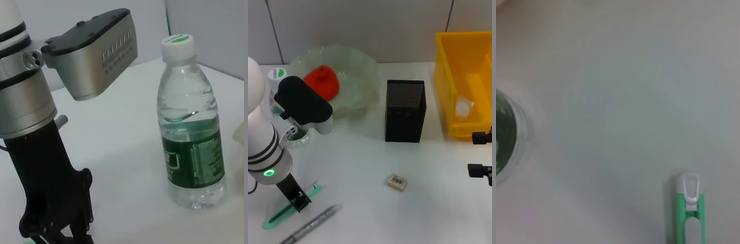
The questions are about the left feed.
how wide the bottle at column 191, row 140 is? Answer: 57 millimetres
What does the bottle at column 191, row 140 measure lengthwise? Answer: 178 millimetres
